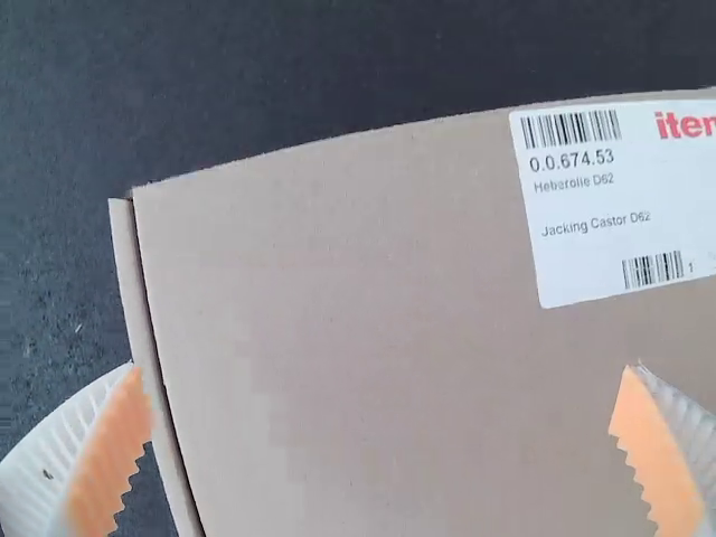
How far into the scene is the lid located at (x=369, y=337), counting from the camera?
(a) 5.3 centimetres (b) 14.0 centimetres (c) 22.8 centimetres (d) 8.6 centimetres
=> b
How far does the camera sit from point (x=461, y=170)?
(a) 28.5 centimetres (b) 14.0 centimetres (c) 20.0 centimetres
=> b
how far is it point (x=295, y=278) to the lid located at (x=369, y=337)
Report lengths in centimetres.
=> 2.1 centimetres
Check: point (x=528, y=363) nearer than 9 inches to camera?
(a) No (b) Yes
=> b
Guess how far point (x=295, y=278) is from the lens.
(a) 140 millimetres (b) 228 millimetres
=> a
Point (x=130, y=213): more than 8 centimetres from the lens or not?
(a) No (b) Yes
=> b
